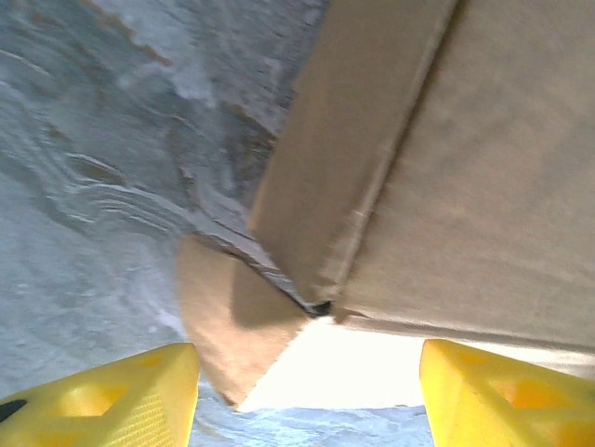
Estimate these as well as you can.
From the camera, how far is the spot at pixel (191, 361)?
8.8 cm.
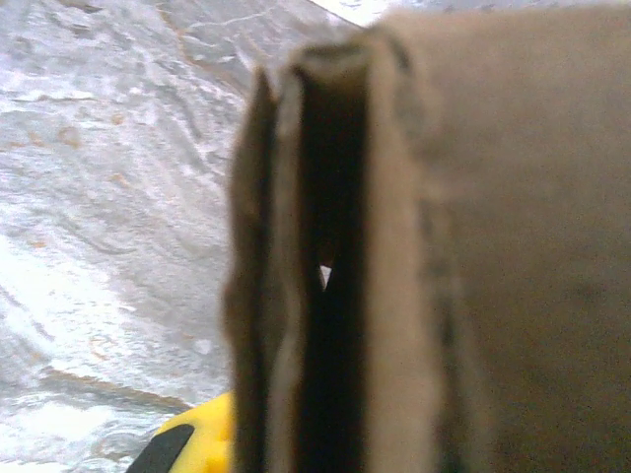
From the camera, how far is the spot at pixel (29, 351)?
22.0 cm.
